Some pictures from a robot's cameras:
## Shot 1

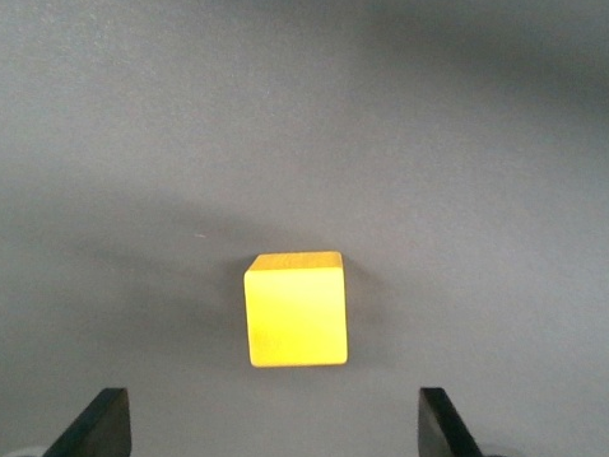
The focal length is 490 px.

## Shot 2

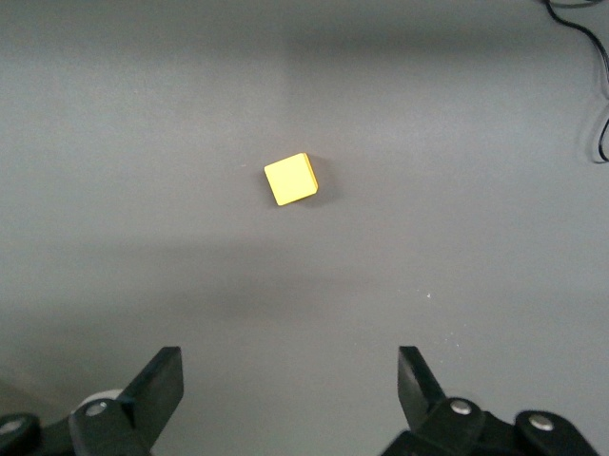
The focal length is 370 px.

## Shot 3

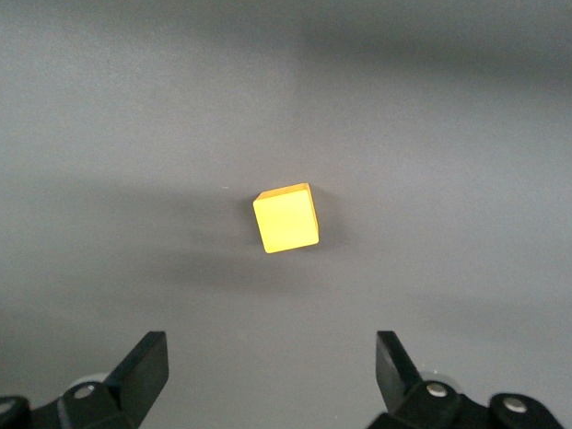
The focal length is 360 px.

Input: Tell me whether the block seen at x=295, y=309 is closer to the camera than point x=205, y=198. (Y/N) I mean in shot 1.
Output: Y.
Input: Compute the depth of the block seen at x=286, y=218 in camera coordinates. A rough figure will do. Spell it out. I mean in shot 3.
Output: Three hundred sixteen millimetres.
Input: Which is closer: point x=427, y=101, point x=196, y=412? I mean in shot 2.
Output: Point x=427, y=101.
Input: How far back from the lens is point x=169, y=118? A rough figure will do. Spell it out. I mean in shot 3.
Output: Three hundred fifty-nine millimetres.
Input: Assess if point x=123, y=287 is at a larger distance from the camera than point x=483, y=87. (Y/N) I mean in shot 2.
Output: Y.
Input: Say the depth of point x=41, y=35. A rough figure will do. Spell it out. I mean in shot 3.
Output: Three hundred fifty-one millimetres.
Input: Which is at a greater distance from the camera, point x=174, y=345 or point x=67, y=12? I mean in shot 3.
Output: Point x=174, y=345.
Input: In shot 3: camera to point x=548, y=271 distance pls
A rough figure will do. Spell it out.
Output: Three hundred sixty-two millimetres.
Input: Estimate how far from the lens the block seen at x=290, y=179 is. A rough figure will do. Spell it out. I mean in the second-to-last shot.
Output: Four hundred thirty-nine millimetres.
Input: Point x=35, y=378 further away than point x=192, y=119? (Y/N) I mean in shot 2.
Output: Y.
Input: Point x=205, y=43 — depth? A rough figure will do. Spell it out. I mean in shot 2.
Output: Four hundred sixty-six millimetres.
